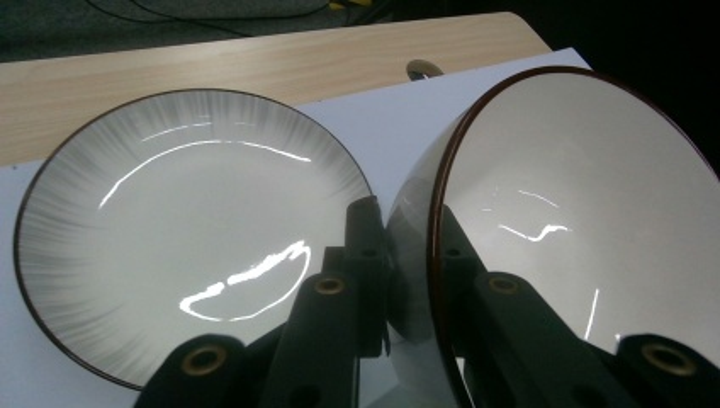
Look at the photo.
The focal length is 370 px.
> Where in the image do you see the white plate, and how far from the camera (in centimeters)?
column 172, row 230, 21 cm
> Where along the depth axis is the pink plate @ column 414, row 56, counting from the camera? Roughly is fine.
I can't answer that: there isn't a pink plate in the photo.
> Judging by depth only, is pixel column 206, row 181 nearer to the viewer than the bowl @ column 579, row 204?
No
